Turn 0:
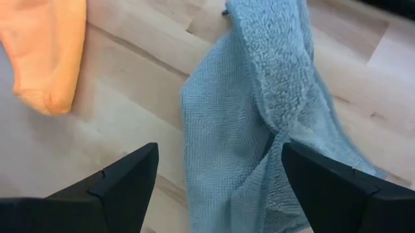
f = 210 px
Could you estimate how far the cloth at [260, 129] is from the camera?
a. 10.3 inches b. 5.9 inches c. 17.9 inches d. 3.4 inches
b
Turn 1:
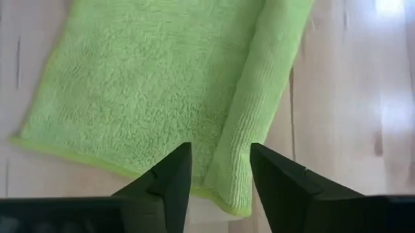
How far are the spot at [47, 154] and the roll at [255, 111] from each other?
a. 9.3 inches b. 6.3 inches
b
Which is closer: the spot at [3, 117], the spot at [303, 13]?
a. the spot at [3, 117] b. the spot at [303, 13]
a
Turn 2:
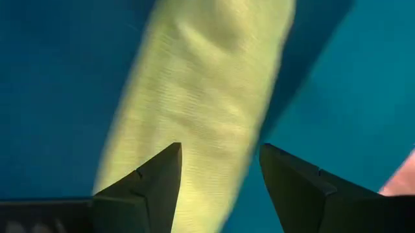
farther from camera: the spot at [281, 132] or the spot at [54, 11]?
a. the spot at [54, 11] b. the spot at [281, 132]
b
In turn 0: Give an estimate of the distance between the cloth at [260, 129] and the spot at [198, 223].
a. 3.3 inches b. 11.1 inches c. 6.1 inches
a
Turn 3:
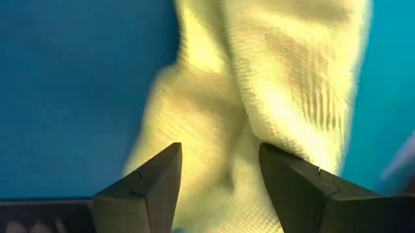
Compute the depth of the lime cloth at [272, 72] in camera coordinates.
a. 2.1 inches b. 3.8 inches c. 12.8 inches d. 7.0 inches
b
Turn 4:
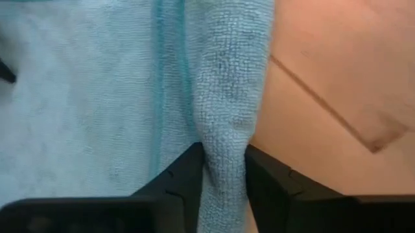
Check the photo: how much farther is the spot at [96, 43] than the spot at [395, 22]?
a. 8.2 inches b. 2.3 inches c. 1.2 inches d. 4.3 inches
b
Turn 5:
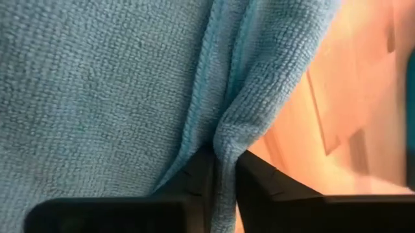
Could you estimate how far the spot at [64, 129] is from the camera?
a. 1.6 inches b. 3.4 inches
b
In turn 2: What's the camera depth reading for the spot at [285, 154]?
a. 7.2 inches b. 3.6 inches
b
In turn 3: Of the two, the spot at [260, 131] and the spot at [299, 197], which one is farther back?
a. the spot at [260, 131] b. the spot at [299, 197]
a
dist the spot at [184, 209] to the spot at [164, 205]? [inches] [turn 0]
0.7 inches
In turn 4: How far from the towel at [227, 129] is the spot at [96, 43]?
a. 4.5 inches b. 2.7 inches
a
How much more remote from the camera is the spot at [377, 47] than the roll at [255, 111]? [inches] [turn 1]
1.0 inches
